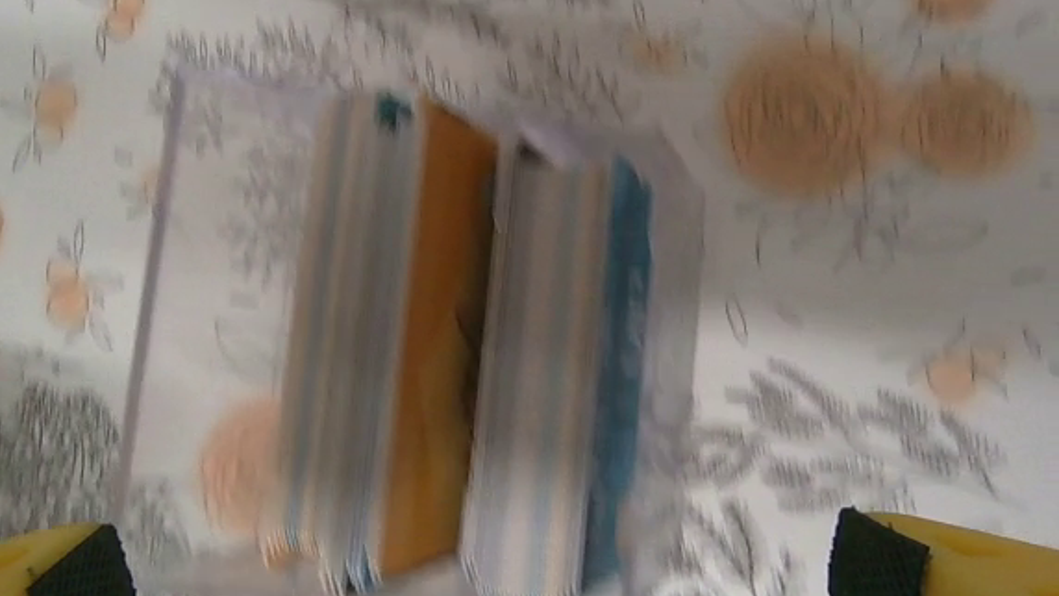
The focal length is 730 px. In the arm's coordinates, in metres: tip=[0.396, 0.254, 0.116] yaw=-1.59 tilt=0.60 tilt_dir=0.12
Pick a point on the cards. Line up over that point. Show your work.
Cards: pixel (430, 334)
Going straight down, the gripper lands at: (500, 500)
Error right in the picture: about -0.012 m
Error up in the picture: about 0.031 m
Picture right, in the arm's axes = (cos(yaw), sin(yaw)) = (cos(-1.59), sin(-1.59)) = (-0.019, -1.000)
Picture up, in the arm's axes = (-sin(yaw), cos(yaw)) = (1.000, -0.019)
Move = error right * picture right + error up * picture up = -0.012 * (-0.019, -1.000) + 0.031 * (1.000, -0.019) = (0.031, 0.011) m
Goal = tip + move = (0.396, 0.254) + (0.031, 0.011) = (0.427, 0.265) m
Length of the move = sqrt(0.031^2 + 0.011^2) = 0.033 m
Already lined up (within 0.02 m)? 0.033 >= 0.02, so no
